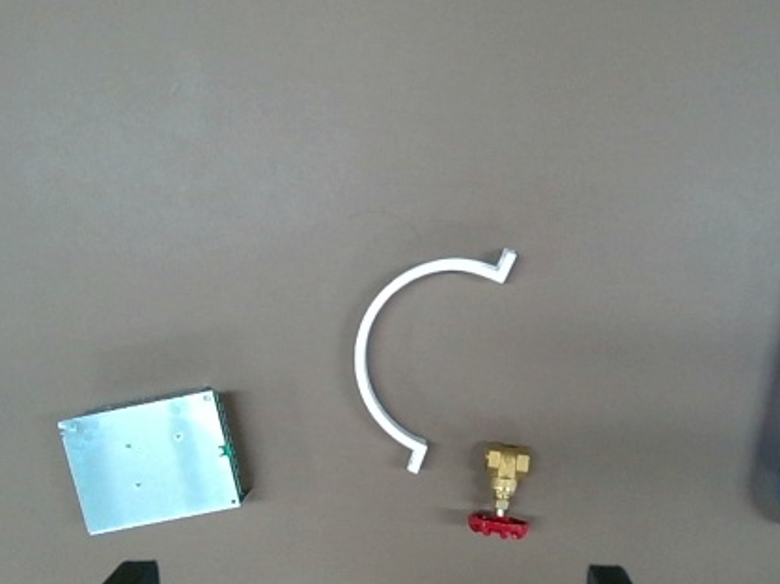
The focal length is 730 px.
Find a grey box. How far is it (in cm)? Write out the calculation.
Pixel: (153, 461)
Edges: (73, 476), (231, 446)
Span in the image = √((231 - 73)² + (476 - 446)²) = 161 px
Physical span ≈ 13.2 cm
Distance = focal length · physical span / span in the image = 730 · 13.2 / 161 = 59.9 cm
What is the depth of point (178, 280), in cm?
60.3
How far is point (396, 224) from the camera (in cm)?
59.8
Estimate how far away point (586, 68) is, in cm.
58.3
